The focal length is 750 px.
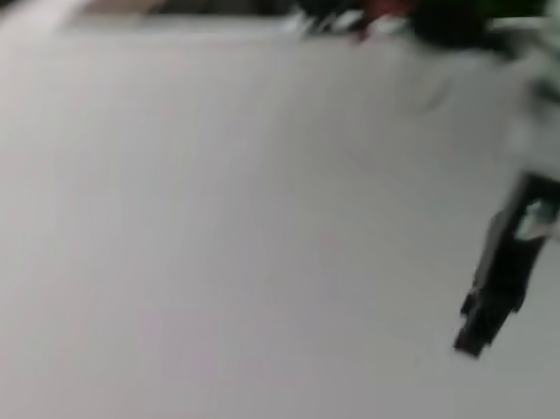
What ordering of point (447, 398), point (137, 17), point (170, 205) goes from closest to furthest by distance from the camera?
1. point (447, 398)
2. point (170, 205)
3. point (137, 17)

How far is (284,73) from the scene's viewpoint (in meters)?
0.85

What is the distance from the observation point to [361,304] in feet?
1.82

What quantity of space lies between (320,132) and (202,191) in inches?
5.42

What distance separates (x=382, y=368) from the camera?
50.7 centimetres

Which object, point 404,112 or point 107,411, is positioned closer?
point 107,411

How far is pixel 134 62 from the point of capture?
3.014ft

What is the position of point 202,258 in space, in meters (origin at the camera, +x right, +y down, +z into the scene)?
(-0.064, 0.041, 0.618)

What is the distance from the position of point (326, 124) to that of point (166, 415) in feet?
1.18

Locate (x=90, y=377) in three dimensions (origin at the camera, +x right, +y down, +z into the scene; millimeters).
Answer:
(-134, 120, 534)

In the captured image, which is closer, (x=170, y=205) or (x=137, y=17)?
(x=170, y=205)

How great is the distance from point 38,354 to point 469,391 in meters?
0.31

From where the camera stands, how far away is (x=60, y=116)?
2.748ft

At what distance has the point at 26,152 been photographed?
0.79m

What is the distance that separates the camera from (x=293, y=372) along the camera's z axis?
20.22 inches

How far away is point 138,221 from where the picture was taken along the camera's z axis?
2.197ft

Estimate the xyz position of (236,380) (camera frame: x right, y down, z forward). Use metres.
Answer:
(-0.030, 0.118, 0.515)

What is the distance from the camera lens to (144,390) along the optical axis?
1.702 ft

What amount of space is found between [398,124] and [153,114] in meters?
0.27

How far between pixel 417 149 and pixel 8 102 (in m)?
0.48

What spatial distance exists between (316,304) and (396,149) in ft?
0.69

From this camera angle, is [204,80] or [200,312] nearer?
[200,312]

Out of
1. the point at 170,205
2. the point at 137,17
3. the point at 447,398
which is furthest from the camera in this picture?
the point at 137,17
